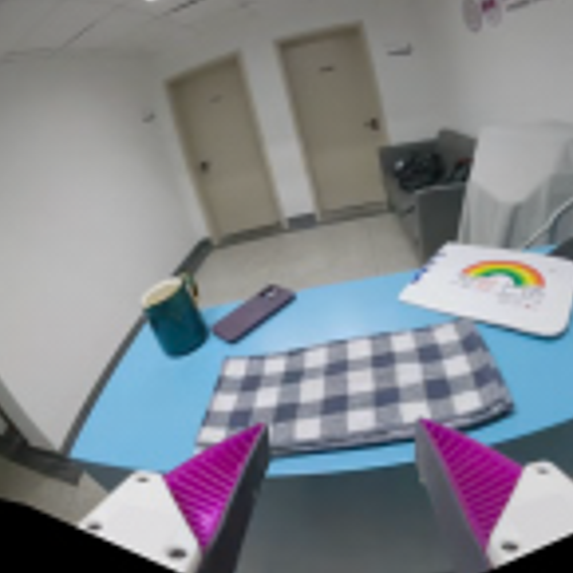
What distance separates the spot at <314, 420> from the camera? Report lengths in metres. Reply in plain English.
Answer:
The z-distance from the camera to the spot at <314, 420> is 0.39 metres.
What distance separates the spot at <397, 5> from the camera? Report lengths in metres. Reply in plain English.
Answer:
The z-distance from the camera to the spot at <397, 5> is 2.60 metres.
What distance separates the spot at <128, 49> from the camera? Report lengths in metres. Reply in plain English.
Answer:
The z-distance from the camera to the spot at <128, 49> is 2.63 metres.
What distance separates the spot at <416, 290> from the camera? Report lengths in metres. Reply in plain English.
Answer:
The z-distance from the camera to the spot at <416, 290> is 0.57 metres.
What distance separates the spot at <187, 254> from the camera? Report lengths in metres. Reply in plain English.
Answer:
The z-distance from the camera to the spot at <187, 254> is 3.83 metres.
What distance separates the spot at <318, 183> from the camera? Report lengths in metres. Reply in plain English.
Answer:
The z-distance from the camera to the spot at <318, 183> is 3.81 metres.
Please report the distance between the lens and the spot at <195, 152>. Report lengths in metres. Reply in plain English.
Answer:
From the look of it, the spot at <195, 152> is 3.81 metres from the camera.
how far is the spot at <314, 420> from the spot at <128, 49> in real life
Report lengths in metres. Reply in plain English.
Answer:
The distance separating the spot at <128, 49> and the spot at <314, 420> is roughly 3.85 metres.
